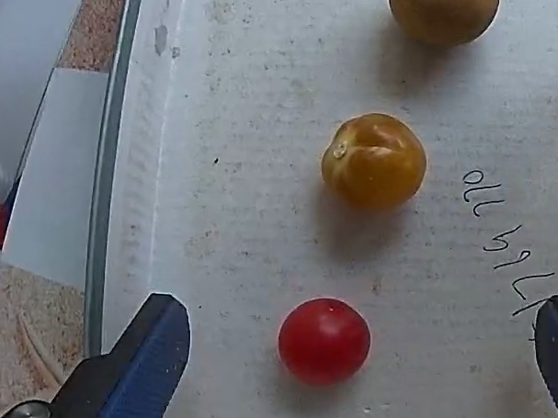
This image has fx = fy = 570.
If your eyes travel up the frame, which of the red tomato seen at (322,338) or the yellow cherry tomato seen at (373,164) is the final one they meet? the yellow cherry tomato
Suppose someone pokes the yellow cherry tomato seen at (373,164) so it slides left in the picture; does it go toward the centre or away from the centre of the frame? toward the centre
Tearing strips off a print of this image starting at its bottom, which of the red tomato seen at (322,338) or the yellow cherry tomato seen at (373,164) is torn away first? the red tomato
